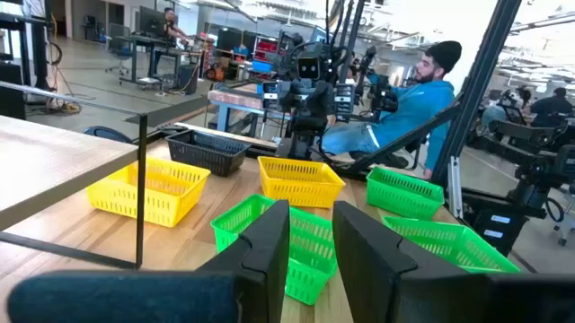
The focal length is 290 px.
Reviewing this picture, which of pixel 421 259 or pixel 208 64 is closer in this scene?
pixel 421 259

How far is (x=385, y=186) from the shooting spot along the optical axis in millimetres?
610

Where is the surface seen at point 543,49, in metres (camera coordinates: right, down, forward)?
(2.668, -1.205, 3.031)

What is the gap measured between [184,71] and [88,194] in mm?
3739

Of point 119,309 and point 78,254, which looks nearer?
point 119,309

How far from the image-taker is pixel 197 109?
356.9 centimetres

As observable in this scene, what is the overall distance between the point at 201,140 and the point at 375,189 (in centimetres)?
43.2

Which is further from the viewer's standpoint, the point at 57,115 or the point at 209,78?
the point at 209,78

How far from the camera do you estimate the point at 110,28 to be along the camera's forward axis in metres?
3.684

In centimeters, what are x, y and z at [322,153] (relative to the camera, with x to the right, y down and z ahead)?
(8.5, -2.7, 76.2)

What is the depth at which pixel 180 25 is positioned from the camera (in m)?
3.656

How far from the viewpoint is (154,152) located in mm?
660

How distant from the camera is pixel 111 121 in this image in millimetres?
3030

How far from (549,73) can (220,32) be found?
3678mm

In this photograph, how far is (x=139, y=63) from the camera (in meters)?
3.836

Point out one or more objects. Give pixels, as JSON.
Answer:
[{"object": "person", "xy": [404, 108]}]

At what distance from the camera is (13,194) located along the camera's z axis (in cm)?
17.0

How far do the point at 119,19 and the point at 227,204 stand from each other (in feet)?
13.927
